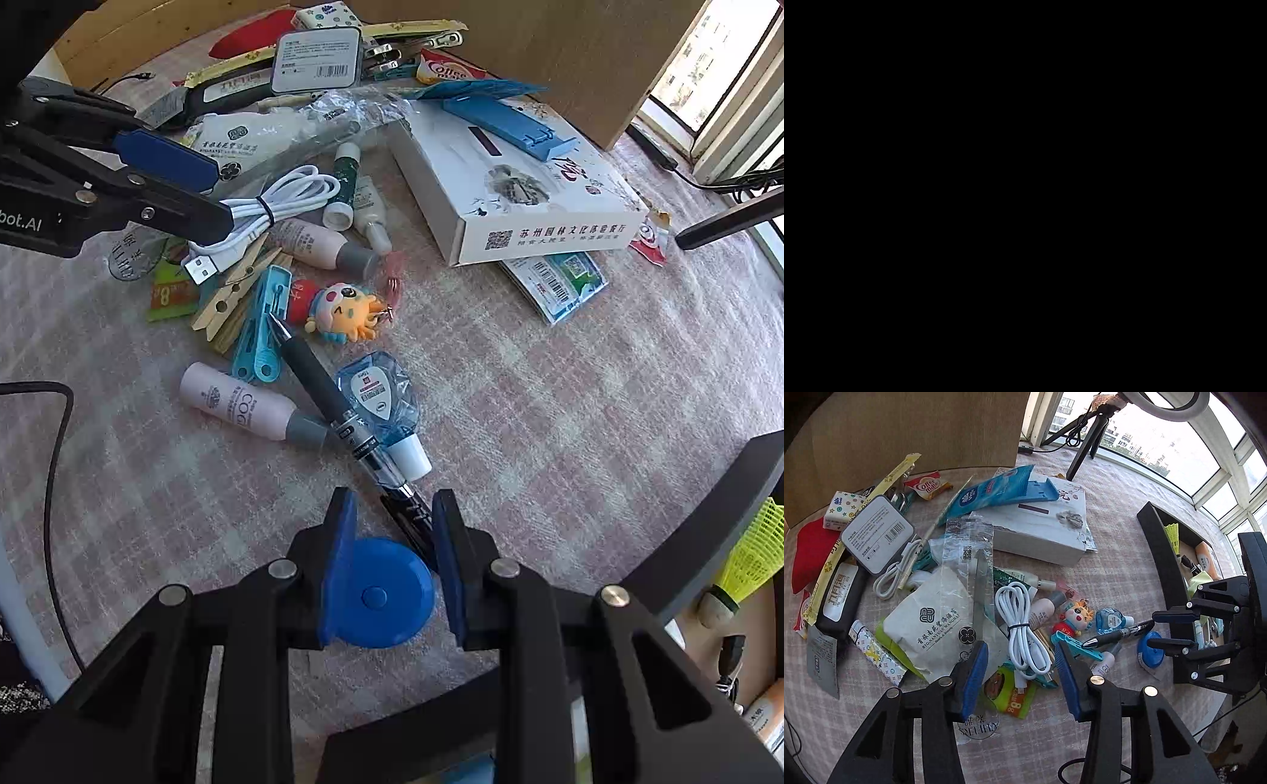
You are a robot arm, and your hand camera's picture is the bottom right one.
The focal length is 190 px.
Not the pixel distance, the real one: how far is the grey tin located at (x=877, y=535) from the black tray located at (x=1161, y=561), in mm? 396 mm
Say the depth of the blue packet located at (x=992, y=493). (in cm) 15.9 cm
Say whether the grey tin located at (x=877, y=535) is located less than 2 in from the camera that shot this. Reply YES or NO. NO
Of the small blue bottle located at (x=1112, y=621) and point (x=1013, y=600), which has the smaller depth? point (x=1013, y=600)
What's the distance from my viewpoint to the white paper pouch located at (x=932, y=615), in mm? 129 mm
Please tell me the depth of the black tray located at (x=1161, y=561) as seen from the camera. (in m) 0.246 m
